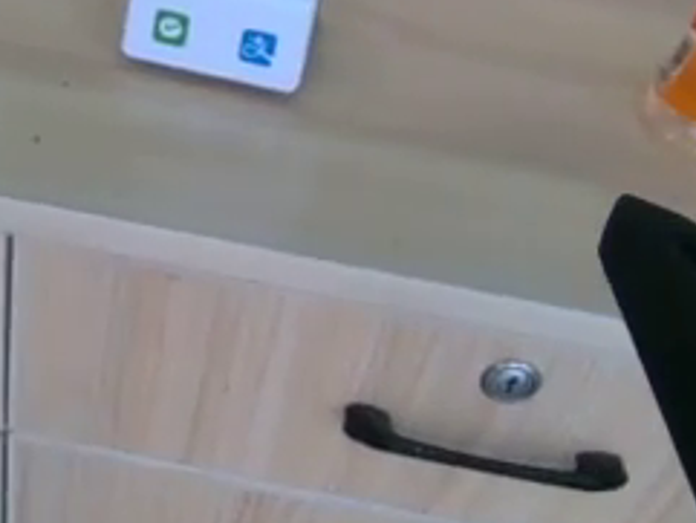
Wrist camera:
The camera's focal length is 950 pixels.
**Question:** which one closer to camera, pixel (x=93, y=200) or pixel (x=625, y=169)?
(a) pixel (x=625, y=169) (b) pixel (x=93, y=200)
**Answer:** b

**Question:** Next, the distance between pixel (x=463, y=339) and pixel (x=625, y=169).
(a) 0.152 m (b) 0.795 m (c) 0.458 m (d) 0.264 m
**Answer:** a

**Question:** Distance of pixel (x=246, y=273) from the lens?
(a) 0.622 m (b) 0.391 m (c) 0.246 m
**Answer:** b

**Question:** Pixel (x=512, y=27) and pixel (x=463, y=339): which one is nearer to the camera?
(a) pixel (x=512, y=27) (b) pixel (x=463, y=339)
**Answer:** b

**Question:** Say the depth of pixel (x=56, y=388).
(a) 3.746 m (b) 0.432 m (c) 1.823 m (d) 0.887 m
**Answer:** b

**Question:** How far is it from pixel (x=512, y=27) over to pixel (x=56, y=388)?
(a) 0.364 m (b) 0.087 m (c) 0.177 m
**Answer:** a

